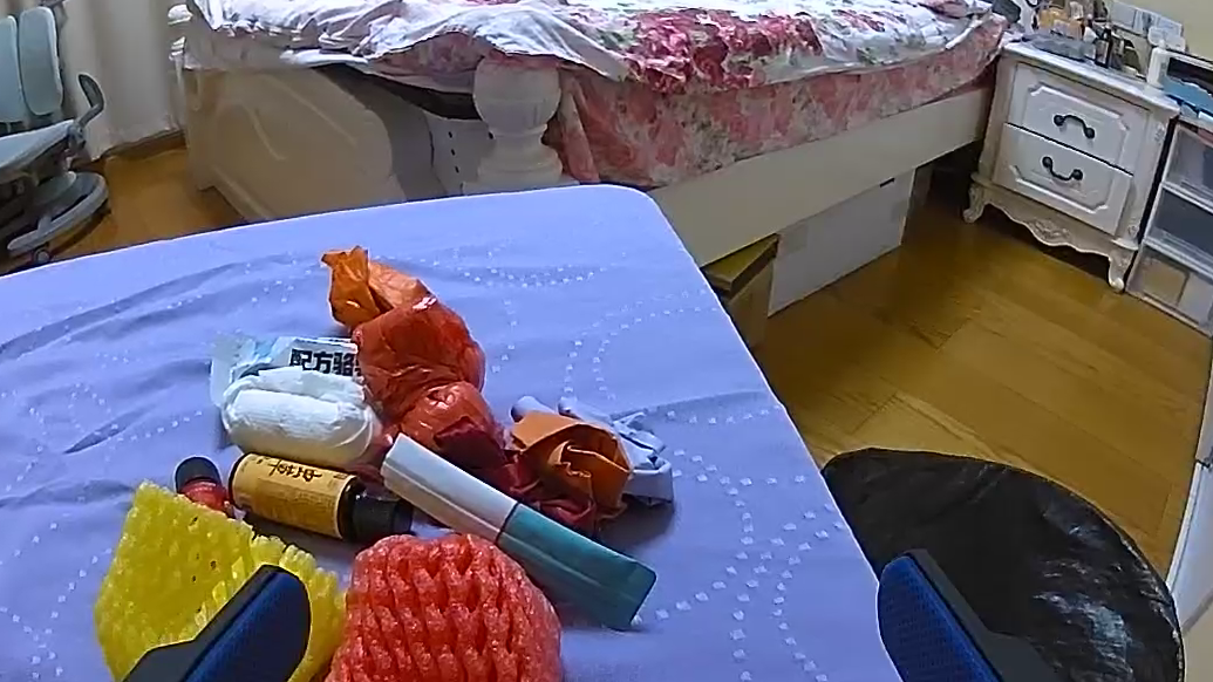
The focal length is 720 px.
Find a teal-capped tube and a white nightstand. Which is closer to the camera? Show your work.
Teal-capped tube: pixel (517, 513), depth ≈ 22.1 cm
White nightstand: pixel (1079, 156), depth ≈ 152.5 cm
Depths: 22.1 < 152.5
Answer: teal-capped tube
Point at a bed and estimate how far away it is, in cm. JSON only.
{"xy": [605, 50], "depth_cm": 72.9}
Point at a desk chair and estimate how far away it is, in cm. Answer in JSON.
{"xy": [25, 144], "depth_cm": 165.9}
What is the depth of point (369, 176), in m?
1.045
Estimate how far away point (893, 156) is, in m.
1.441
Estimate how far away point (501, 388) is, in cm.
31.8
